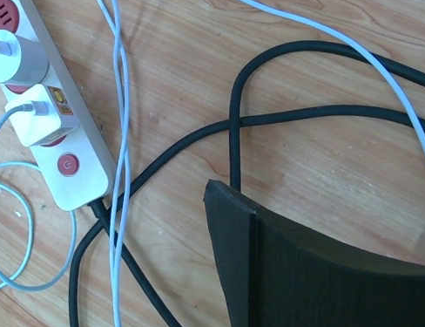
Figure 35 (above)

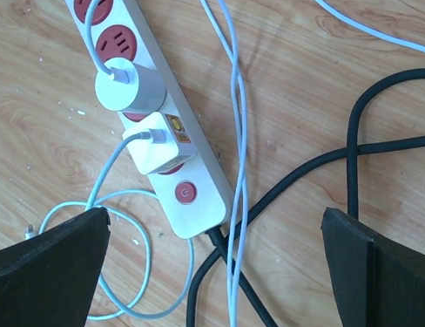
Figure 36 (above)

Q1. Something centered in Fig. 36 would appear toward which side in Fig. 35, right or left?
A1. left

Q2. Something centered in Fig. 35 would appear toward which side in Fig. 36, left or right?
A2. right

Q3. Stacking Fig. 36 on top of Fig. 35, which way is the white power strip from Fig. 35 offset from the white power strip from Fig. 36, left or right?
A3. left

